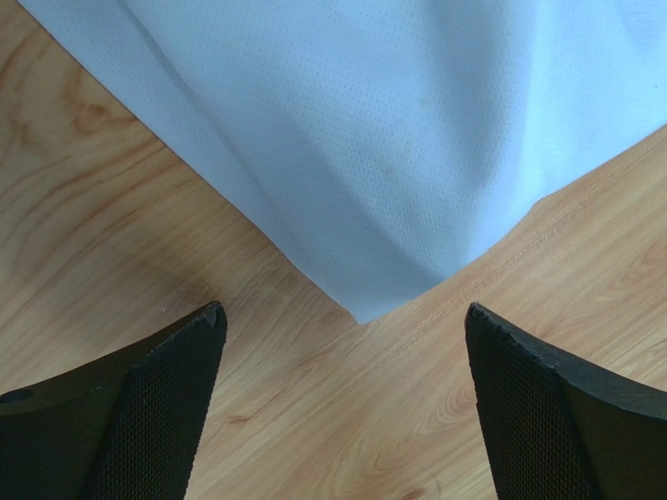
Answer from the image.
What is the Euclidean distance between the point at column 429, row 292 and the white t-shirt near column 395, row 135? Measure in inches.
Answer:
3.3
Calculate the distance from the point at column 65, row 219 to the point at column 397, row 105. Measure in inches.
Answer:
3.6
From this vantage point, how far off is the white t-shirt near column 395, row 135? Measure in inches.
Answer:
4.4
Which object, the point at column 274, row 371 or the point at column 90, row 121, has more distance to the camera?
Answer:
point at column 274, row 371
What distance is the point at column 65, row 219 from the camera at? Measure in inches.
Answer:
4.8
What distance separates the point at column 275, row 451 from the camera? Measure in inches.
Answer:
8.0
